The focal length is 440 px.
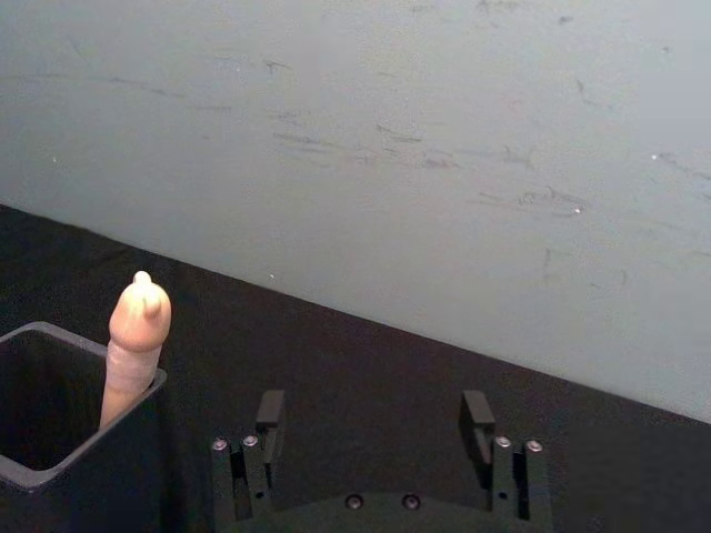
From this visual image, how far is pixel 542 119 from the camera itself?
0.334m

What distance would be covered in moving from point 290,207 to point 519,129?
218mm

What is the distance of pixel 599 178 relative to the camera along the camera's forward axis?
0.337 meters

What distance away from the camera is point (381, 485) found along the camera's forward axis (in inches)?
11.21

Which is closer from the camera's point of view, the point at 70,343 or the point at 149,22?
the point at 70,343

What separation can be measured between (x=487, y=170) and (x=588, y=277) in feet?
0.413

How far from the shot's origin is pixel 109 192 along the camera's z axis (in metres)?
0.496

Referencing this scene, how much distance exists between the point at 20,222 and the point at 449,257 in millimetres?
489

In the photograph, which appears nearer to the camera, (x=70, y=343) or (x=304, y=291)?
(x=70, y=343)

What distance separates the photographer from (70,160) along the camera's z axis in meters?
0.496

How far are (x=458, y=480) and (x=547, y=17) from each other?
0.329m

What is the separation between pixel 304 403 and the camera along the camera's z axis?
332 millimetres

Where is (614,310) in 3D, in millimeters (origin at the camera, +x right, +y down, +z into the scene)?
(226, 38, 374)

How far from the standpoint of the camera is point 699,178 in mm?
317

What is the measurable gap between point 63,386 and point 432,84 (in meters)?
0.317

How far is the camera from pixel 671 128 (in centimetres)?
31.1

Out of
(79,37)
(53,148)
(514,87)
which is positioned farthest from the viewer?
(53,148)

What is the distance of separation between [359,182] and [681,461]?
33.5 cm

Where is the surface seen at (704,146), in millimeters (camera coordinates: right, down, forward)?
(251, -86, 309)

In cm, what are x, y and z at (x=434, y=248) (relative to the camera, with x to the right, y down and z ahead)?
(7.5, -1.7, 40.2)

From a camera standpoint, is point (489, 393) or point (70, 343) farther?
point (489, 393)

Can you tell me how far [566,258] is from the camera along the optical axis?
36.9 cm

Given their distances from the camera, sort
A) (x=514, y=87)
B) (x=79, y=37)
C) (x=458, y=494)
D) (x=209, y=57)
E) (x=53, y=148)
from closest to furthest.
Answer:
(x=458, y=494), (x=514, y=87), (x=209, y=57), (x=79, y=37), (x=53, y=148)
